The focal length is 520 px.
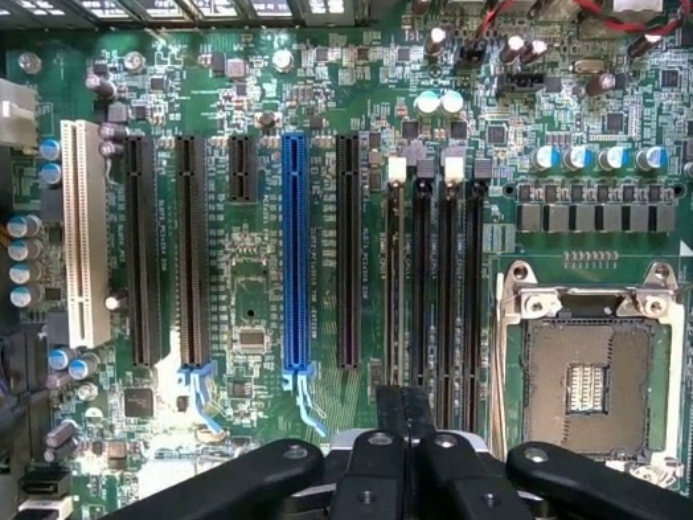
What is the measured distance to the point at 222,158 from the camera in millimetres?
204

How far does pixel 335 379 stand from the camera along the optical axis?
210 millimetres

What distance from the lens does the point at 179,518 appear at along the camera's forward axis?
8.1cm

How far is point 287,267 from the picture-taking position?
20.3cm

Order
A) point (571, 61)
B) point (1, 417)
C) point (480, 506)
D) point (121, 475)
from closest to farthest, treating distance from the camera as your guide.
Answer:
point (480, 506) → point (1, 417) → point (571, 61) → point (121, 475)

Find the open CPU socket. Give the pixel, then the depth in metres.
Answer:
(590, 380), 0.205 metres

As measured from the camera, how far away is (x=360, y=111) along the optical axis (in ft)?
0.658

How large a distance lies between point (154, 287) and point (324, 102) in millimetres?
98

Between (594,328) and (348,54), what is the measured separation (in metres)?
0.144

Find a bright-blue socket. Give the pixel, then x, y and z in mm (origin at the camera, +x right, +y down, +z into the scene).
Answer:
(292, 256), at (-21, -2, 202)

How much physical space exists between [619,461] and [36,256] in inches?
9.75

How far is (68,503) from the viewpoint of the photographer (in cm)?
21.6

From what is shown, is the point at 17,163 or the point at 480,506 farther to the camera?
the point at 17,163

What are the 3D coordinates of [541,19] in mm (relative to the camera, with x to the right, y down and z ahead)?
(73, -91, 192)

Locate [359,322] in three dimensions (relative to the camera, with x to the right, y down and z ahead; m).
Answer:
(0.005, 0.024, 0.204)

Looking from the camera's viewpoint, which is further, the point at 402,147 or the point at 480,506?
the point at 402,147

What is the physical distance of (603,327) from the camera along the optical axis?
203 millimetres

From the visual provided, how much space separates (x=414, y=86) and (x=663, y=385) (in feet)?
0.509

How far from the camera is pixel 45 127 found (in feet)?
0.669
